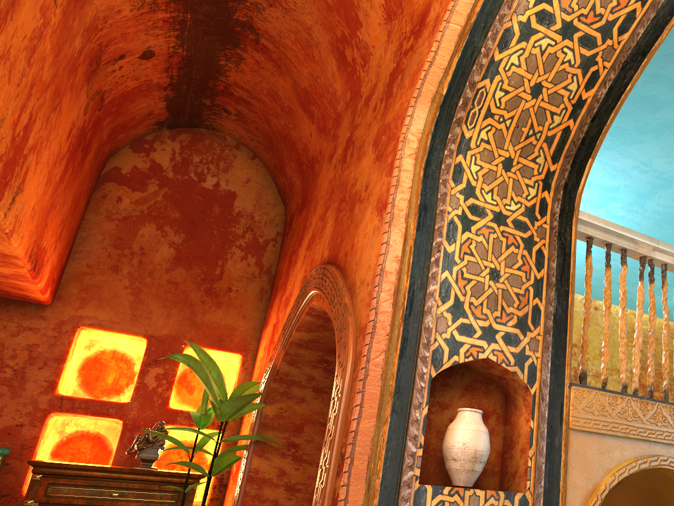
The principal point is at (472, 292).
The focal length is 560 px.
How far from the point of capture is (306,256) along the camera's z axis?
5.26 meters

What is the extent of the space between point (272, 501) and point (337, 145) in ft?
10.9

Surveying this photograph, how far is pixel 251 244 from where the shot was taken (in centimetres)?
686

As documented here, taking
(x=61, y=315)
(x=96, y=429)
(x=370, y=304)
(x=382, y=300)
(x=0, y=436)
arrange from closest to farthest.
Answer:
(x=382, y=300), (x=370, y=304), (x=0, y=436), (x=61, y=315), (x=96, y=429)

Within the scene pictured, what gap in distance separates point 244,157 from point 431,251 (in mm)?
5117

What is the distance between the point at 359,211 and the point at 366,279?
76 cm

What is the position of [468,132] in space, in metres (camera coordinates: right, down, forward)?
(-0.03, -0.92, 3.20)

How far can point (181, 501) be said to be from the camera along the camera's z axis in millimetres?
4958

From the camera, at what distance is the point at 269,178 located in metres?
7.17

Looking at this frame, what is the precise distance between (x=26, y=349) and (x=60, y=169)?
6.70ft

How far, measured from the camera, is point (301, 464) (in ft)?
17.6

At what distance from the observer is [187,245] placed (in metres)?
6.50

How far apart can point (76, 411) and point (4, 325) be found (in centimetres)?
107

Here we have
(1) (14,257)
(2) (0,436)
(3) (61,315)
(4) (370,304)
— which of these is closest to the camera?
(4) (370,304)

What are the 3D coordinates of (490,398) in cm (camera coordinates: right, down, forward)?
(12, 61, 325)

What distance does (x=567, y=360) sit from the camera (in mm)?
3259

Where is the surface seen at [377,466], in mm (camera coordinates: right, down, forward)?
(-420, 790, 2565)

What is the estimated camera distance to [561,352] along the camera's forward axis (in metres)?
3.25

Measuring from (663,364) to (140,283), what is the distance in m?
5.52

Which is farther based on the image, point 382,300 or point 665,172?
point 665,172

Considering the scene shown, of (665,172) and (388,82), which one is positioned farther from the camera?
(665,172)

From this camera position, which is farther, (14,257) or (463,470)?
(14,257)

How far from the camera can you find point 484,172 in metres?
3.26
